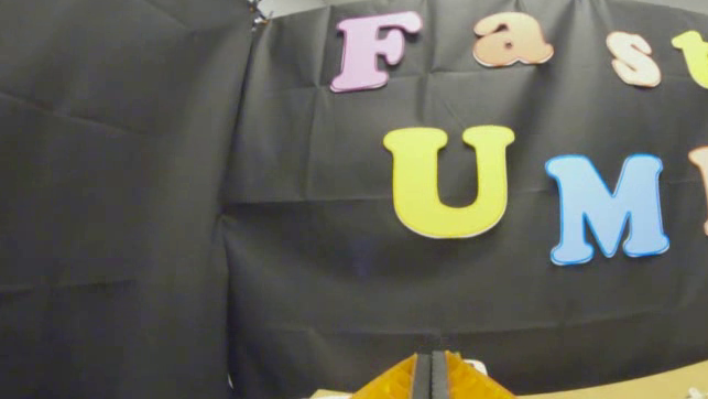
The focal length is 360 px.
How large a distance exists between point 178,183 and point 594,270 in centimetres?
115.2

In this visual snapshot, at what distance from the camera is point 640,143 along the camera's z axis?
0.732m

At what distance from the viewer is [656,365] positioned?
589 millimetres

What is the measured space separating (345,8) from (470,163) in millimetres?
817

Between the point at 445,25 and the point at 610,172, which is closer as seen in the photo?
the point at 610,172

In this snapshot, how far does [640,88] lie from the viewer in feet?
2.478

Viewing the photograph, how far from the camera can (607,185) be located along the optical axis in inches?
29.51

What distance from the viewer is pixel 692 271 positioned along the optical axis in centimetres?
60.5

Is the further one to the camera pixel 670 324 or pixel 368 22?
pixel 368 22

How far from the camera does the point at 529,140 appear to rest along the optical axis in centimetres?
84.7

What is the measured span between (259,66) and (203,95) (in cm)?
26.1

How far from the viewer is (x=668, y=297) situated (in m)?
0.623

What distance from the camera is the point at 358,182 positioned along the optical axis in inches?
37.21

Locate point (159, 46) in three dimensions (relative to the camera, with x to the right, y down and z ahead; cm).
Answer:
(-58.5, -48.0, 81.1)

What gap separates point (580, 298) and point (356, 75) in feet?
3.182

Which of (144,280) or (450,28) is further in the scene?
(450,28)

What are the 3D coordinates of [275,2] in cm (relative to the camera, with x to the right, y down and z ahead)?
(-65.6, -161.7, 218.7)

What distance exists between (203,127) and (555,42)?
3.743ft

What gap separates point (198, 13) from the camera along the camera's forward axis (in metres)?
0.930

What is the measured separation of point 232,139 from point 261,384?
2.849 ft

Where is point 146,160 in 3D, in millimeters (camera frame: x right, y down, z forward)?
(-558, -114, 818)

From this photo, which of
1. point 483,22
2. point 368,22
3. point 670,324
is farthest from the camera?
point 368,22

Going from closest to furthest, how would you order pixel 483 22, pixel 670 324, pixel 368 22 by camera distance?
pixel 670 324 < pixel 483 22 < pixel 368 22
